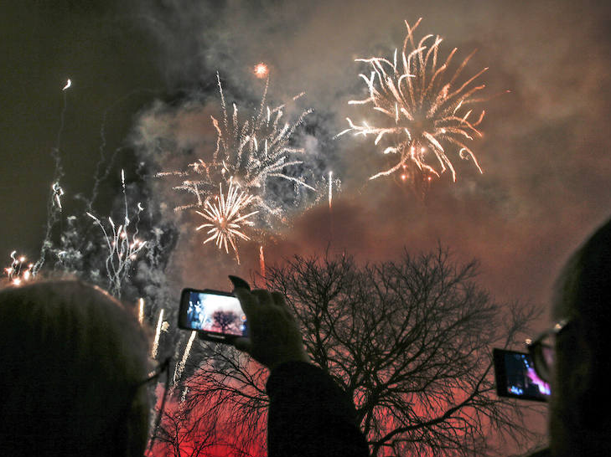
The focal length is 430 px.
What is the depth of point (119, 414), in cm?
30.2
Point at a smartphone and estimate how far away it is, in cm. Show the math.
Location: (212, 315)
Opposite edges: (179, 302), (247, 328)
Apparent span = √((247 - 179)² + (328 - 302)²) = 73 px
Actual span ≈ 12.0 cm
Depth = focal length × actual span / apparent span = 430 × 12.0 / 73 = 70.7 cm
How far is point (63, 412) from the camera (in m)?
0.288
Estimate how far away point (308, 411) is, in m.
0.355
